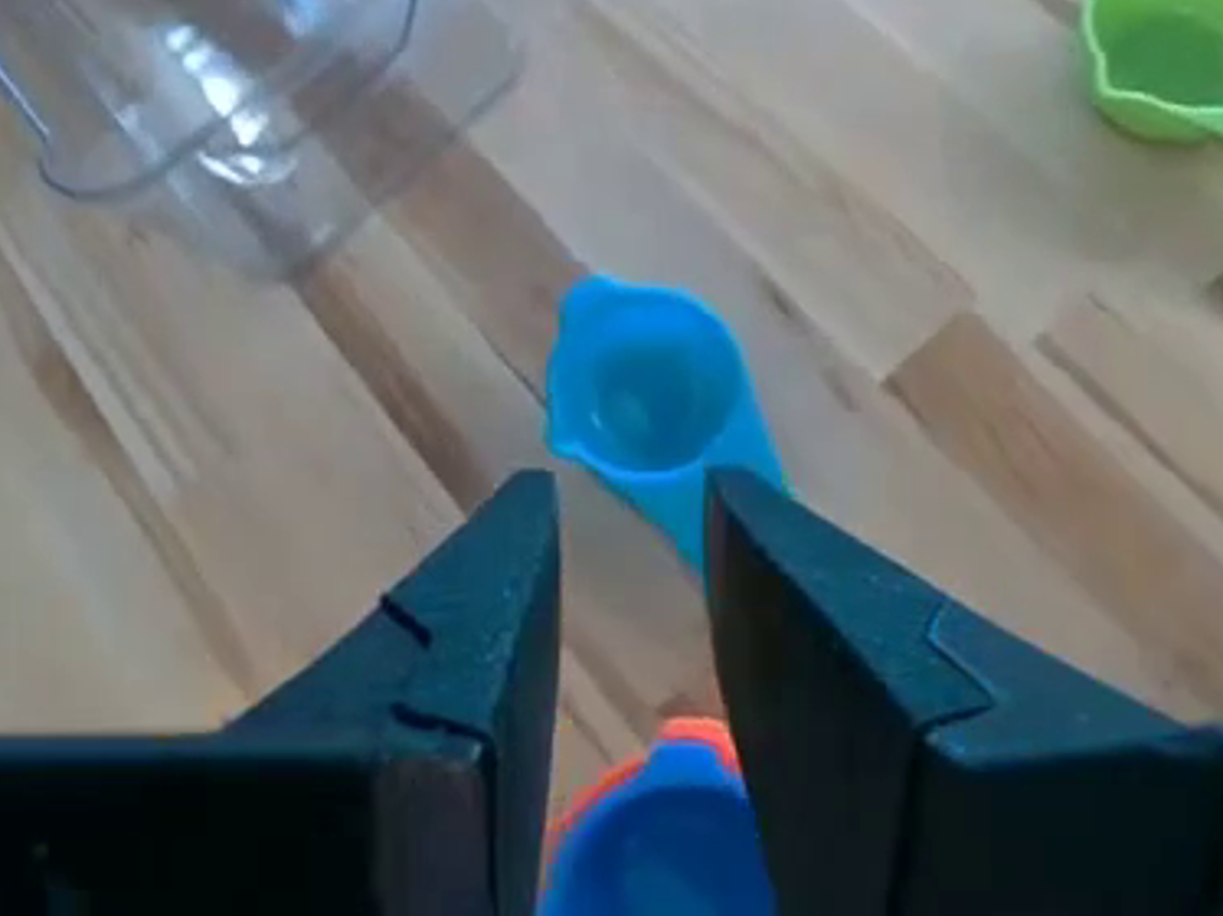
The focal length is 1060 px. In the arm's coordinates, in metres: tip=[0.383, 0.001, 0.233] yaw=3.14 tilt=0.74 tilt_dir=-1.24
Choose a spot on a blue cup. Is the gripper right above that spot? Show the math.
Blue cup: pixel (655, 410)
Going straight down, the gripper lands at: (793, 633)
Offset right in the picture ~ -0.037 m
Offset up in the picture ~ 0.070 m
Picture right, in the arm's axes = (cos(yaw), sin(yaw)) = (cos(3.14), sin(3.14)) = (-1.000, 0.002)
Picture up, in the arm's axes = (-sin(yaw), cos(yaw)) = (-0.002, -1.000)
Move = offset right * picture right + offset up * picture up = -0.037 * (-1.000, 0.002) + 0.070 * (-0.002, -1.000) = (0.037, -0.070) m
Goal = tip + move = (0.383, 0.001) + (0.037, -0.070) = (0.420, -0.069) m
Length of the move = sqrt(0.037**2 + (-0.070)**2) = 0.079 m
Lined up (within 0.02 m)? 0.079 >= 0.02, so no
